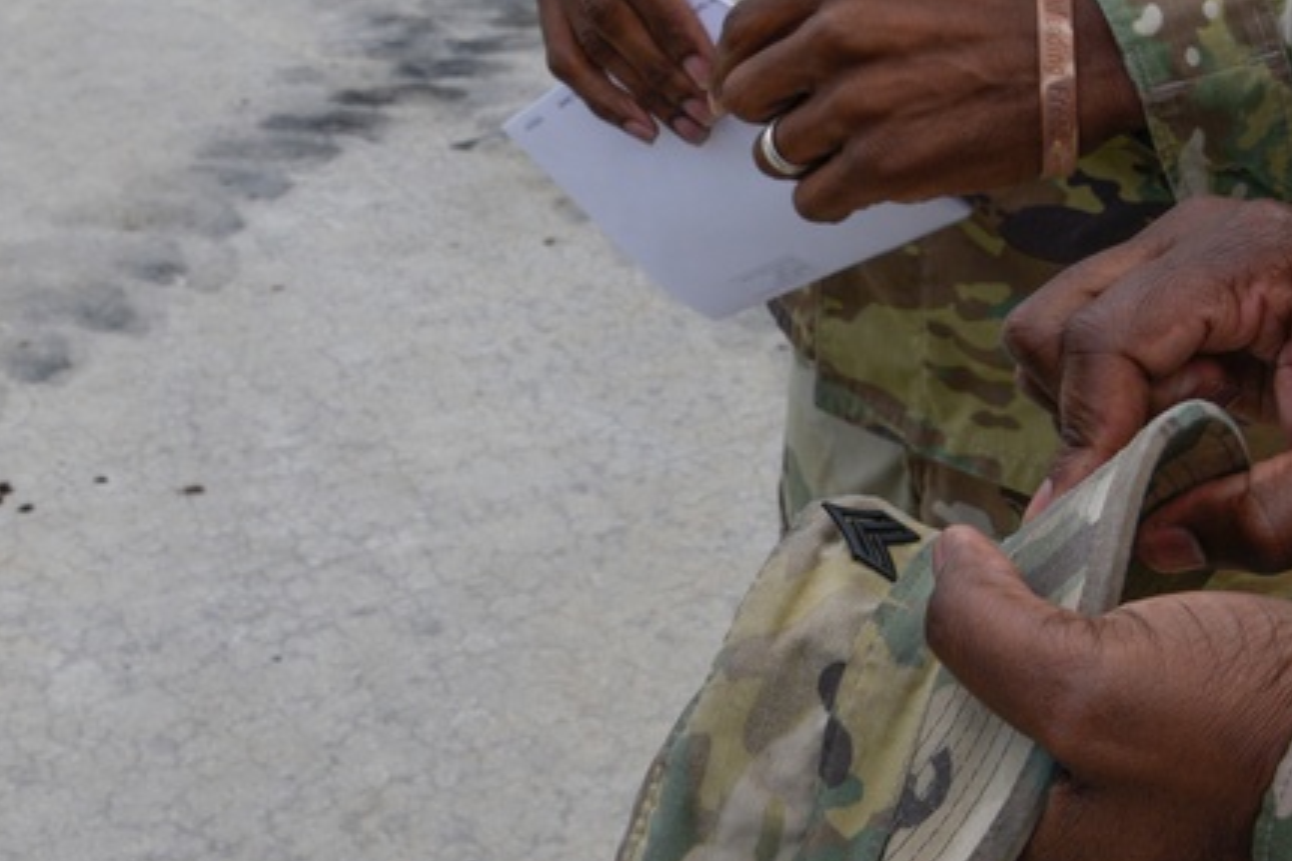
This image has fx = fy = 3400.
Q1. Which is farther out, the white paper @ (702, 202) or pixel (1122, 322)? Return JSON.
A1. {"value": "white paper @ (702, 202)"}

Q2. what depth is pixel (214, 700) at
In feet, please. Return JSON.
A2. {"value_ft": 6.9}

Q3. Which would the camera see as farther away: pixel (1011, 724) or pixel (127, 667)? Return JSON.
A3. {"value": "pixel (127, 667)"}

Q4. Measure how far pixel (127, 667) and the white paper @ (702, 202) are from each other. In feet, please. Return JSON.
A4. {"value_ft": 2.6}

Q5. I want to know how far pixel (1122, 322) is from pixel (1011, 724). In feet, please. Return JSON.
A5. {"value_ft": 0.7}

